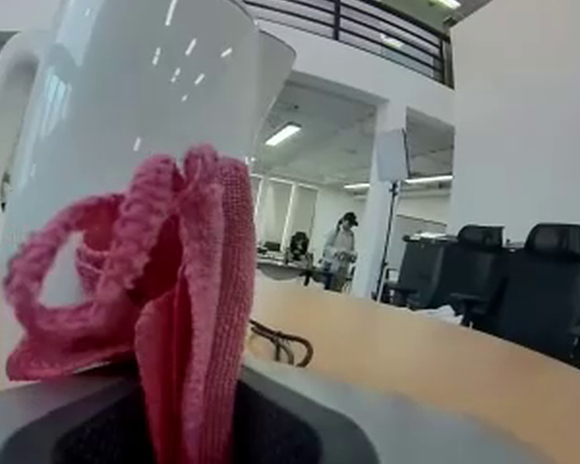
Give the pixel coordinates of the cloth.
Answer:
(161, 283)

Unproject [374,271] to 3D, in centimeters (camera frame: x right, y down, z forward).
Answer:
(79.8, 37.2, 286.7)

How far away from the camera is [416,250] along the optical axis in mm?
2563

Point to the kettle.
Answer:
(132, 68)

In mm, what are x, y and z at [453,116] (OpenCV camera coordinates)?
(1949, -1261, 3267)

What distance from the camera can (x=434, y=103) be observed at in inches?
123.85

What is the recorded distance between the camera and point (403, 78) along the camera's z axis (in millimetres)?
2977

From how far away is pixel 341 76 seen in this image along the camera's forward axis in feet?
8.94

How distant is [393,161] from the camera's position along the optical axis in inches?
90.61

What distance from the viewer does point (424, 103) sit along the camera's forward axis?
309.5 cm

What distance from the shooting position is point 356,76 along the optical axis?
9.128ft

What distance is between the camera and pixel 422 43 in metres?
3.37
